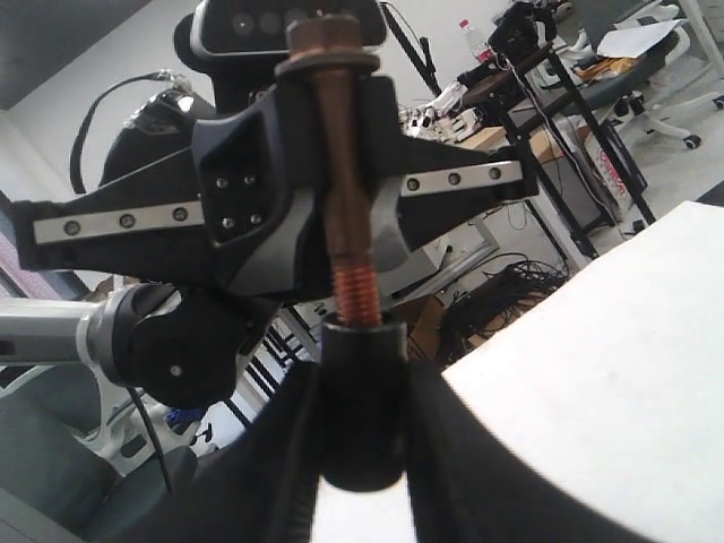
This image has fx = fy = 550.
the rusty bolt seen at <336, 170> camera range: 0.10 m.
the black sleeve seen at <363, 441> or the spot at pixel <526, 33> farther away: The spot at pixel <526, 33>.
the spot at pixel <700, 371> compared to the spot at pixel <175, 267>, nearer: The spot at pixel <175, 267>.
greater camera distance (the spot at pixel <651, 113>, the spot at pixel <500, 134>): The spot at pixel <651, 113>.
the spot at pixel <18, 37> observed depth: 4.02 m.
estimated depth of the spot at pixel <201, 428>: 2.75 m.
